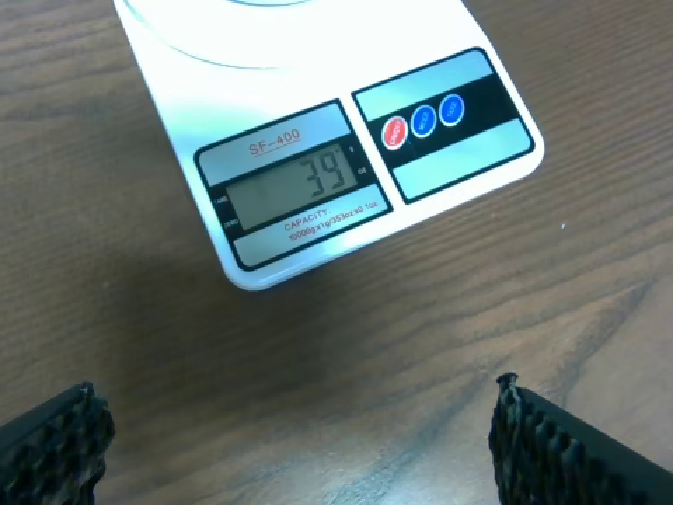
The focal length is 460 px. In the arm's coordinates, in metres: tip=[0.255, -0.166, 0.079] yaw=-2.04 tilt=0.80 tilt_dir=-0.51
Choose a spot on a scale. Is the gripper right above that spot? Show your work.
Scale: pixel (347, 118)
Going straight down, the gripper lands at: (288, 415)
Error right in the picture ≈ 0.023 m
Error up in the picture ≈ 0.121 m
Picture right, in the arm's axes = (cos(yaw), sin(yaw)) = (cos(-2.04), sin(-2.04)) = (-0.452, -0.892)
Picture up, in the arm's axes = (-sin(yaw), cos(yaw)) = (0.892, -0.452)
Move = error right · picture right + error up · picture up = 0.023 · (-0.452, -0.892) + 0.121 · (0.892, -0.452) = (0.098, -0.075) m
Goal = tip + move = (0.255, -0.166) + (0.098, -0.075) = (0.353, -0.241) m
Distance to move = √(0.098² + (-0.075)²) = 0.123 m
Lined up (within 0.02 m)? 0.123 ≥ 0.02, so no
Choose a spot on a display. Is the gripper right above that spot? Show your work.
Display: pixel (316, 176)
Going straight down, the gripper lands at: (288, 415)
Error right in the picture ≈ 0.009 m
Error up in the picture ≈ 0.094 m
Picture right, in the arm's axes = (cos(yaw), sin(yaw)) = (cos(-2.04), sin(-2.04)) = (-0.452, -0.892)
Picture up, in the arm's axes = (-sin(yaw), cos(yaw)) = (0.892, -0.452)
Move = error right · picture right + error up · picture up = 0.009 · (-0.452, -0.892) + 0.094 · (0.892, -0.452) = (0.080, -0.051) m
Goal = tip + move = (0.255, -0.166) + (0.080, -0.051) = (0.335, -0.217) m
Distance to move = √(0.080² + (-0.051)²) = 0.095 m
Lined up (within 0.02 m)? 0.095 ≥ 0.02, so no
